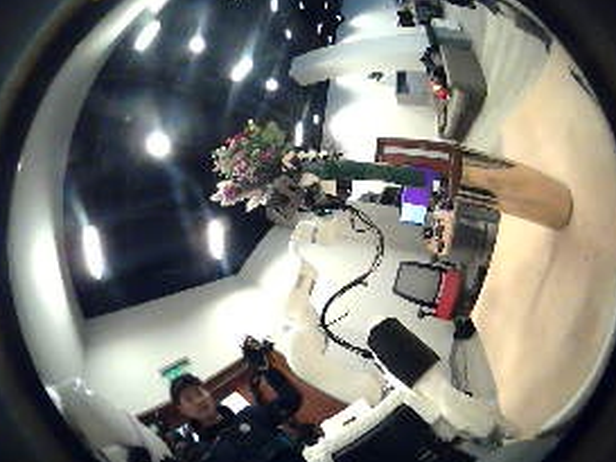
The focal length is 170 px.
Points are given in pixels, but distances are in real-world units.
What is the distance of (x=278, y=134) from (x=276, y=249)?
9.485 ft

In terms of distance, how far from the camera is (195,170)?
90.97 inches

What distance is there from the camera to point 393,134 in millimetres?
3148

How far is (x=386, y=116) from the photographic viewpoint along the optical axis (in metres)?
3.153

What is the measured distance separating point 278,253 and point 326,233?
8.369ft

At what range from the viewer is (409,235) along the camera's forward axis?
2.140 m

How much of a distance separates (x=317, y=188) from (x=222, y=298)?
103.37 inches

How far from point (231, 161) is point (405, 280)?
6.336 feet

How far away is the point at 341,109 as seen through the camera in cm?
366.6

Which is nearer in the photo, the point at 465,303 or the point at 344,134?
the point at 465,303

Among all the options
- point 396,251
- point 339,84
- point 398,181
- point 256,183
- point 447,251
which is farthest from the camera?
point 339,84

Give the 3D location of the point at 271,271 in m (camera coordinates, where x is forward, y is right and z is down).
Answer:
(2.810, -0.613, 0.679)

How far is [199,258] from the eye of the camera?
2719 mm

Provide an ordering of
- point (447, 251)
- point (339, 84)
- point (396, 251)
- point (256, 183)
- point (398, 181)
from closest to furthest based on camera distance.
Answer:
point (398, 181)
point (256, 183)
point (447, 251)
point (396, 251)
point (339, 84)

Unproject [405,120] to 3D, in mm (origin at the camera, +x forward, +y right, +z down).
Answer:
(2967, 2048, -2428)

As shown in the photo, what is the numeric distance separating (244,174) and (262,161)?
56 millimetres

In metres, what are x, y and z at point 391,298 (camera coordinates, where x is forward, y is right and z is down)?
(1.892, 1.037, 0.844)

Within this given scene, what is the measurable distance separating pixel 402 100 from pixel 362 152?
4.951 feet

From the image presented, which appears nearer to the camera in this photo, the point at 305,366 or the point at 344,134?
the point at 305,366

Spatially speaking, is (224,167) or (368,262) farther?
(368,262)

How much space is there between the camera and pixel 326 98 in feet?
12.785

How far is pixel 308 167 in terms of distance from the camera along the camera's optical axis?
1.169 ft

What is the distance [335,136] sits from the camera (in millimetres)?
3861
